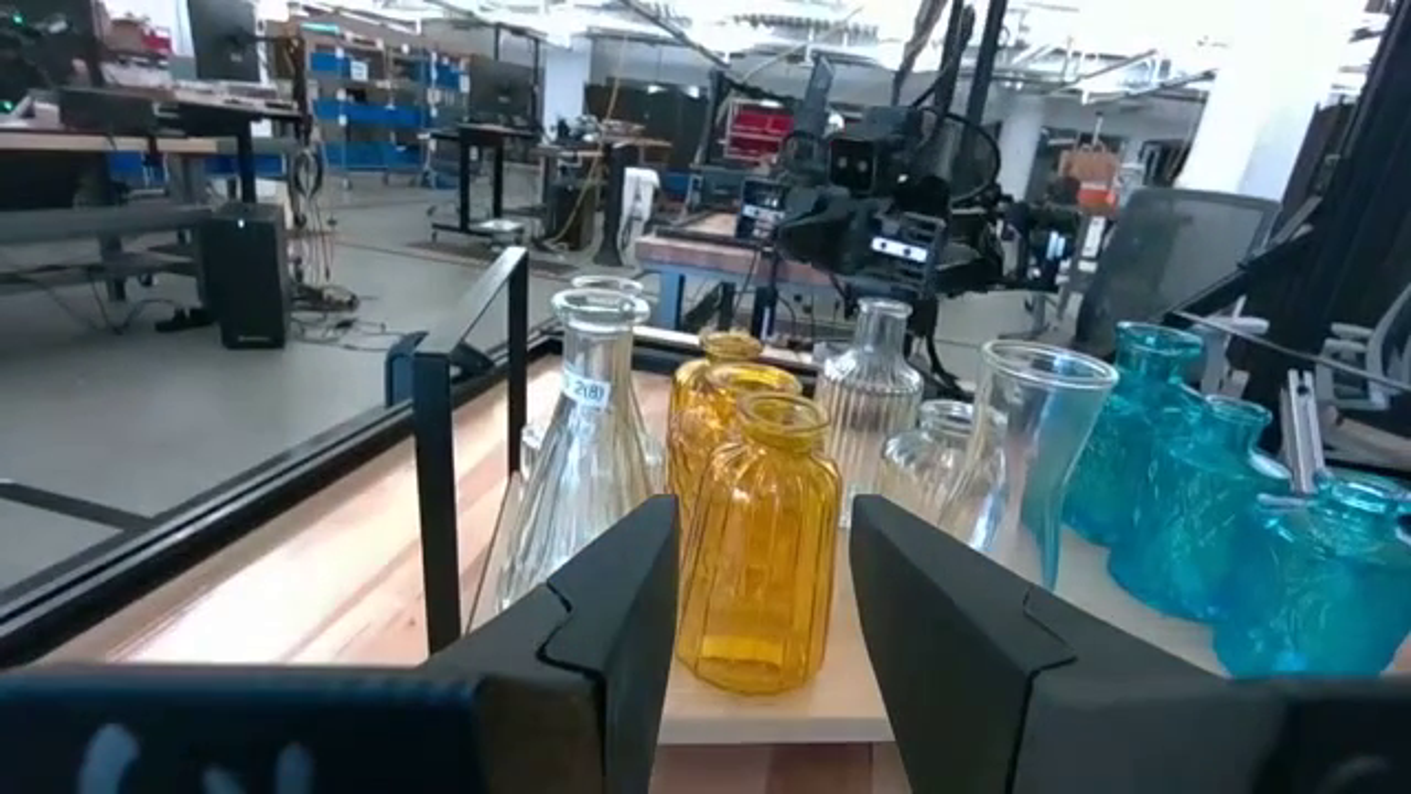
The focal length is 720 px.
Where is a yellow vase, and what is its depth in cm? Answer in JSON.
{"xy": [761, 541], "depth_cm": 26.7}
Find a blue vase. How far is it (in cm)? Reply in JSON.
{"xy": [1158, 349], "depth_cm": 41.2}
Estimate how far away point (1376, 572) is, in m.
0.287
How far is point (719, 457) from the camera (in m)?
0.274
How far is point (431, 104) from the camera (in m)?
4.945
